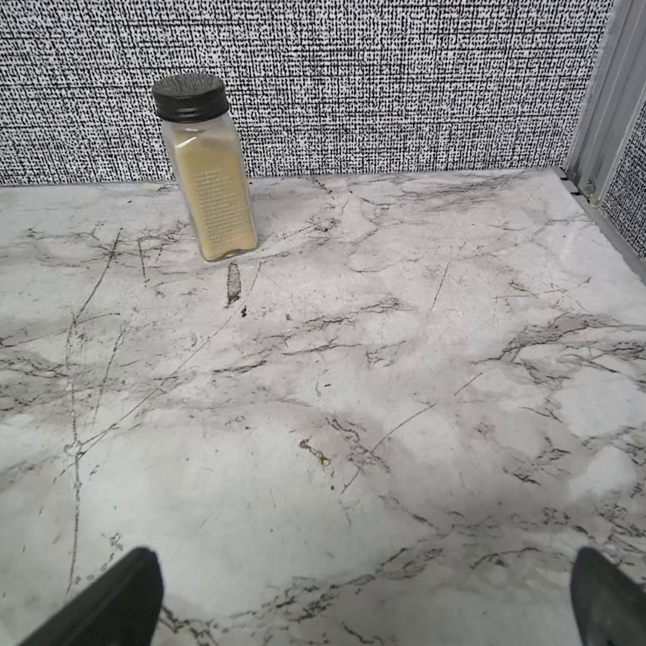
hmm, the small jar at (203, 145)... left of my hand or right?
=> Left, as far as I can tell.
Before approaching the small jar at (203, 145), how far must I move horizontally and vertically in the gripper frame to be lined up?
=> It's 4.1 inches to the left and 2.8 inches up.
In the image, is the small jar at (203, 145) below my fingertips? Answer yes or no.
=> No.
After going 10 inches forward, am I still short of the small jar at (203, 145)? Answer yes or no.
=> No.
